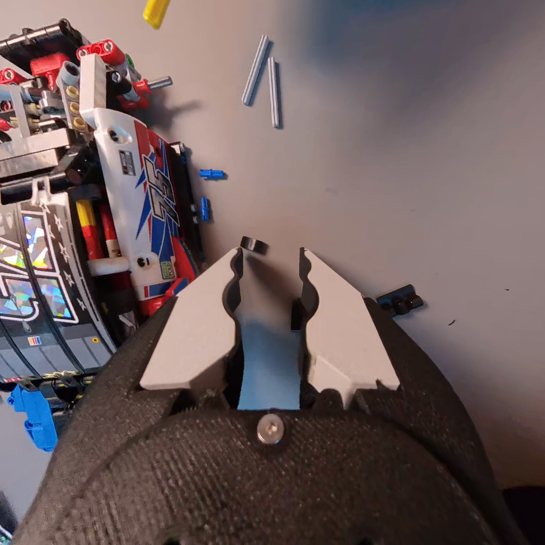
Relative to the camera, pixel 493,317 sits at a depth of 0.148 m.
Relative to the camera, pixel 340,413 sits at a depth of 0.053 m.
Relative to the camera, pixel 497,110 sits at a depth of 0.135 m.
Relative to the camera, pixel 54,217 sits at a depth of 0.094 m.
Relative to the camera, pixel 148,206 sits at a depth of 0.123 m.
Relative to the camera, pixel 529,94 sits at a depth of 0.133 m.
